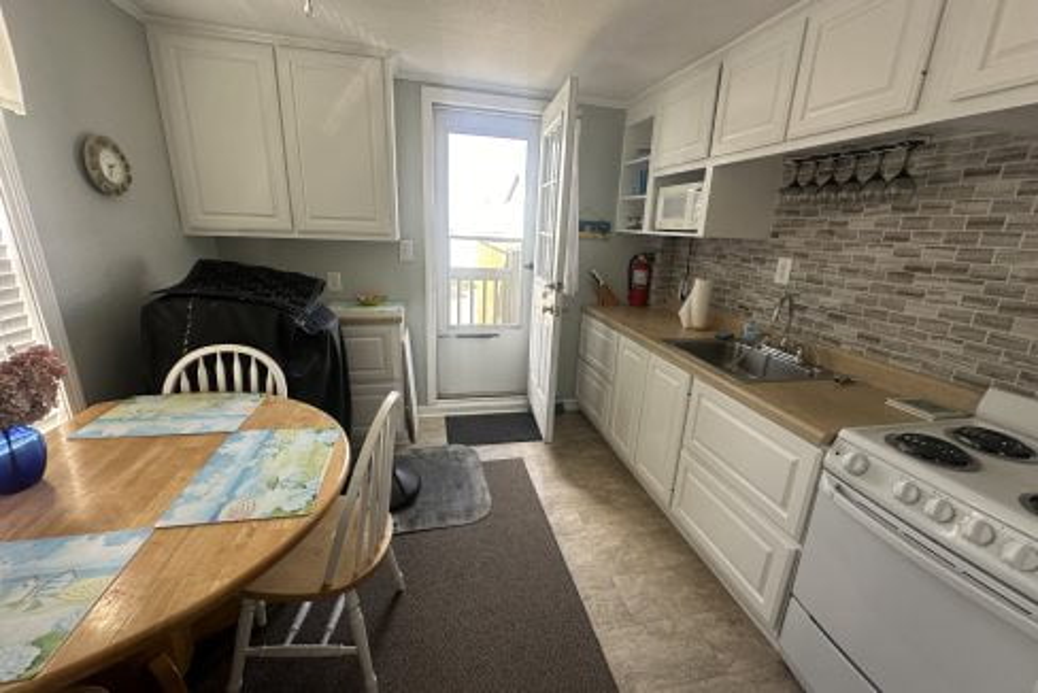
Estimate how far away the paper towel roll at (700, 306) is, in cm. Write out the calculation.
Opposite edges: (702, 278), (697, 330)
Actual span ≈ 29.1 cm
Apparent span = √((702 - 697)² + (330 - 278)²) = 52 px
Focal length ≈ 410 px
Distance from the camera = focal length × actual span / apparent span = 410 × 29.1 / 52 = 229.4 cm
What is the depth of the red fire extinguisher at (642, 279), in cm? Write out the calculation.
Opposite edges: (642, 252), (636, 307)
Actual span ≈ 39.1 cm
Apparent span = √((642 - 636)² + (307 - 252)²) = 55 px
Distance from the camera = focal length × actual span / apparent span = 410 × 39.1 / 55 = 291.5 cm
